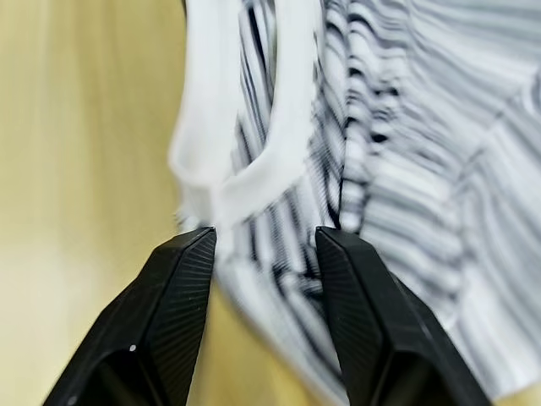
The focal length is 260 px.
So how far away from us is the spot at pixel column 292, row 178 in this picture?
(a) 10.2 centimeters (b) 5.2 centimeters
(a) 10.2 centimeters

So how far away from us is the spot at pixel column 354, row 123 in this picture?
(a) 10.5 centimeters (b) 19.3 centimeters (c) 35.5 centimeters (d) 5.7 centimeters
(a) 10.5 centimeters

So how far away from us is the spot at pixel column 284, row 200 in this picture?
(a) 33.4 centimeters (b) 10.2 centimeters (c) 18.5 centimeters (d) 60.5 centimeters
(b) 10.2 centimeters

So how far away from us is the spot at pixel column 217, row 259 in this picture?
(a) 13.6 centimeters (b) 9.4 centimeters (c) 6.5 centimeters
(b) 9.4 centimeters

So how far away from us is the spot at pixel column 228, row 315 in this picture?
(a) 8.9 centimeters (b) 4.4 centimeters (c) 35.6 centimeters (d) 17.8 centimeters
(a) 8.9 centimeters

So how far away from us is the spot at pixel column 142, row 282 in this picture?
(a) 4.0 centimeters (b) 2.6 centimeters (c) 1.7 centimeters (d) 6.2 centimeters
(d) 6.2 centimeters

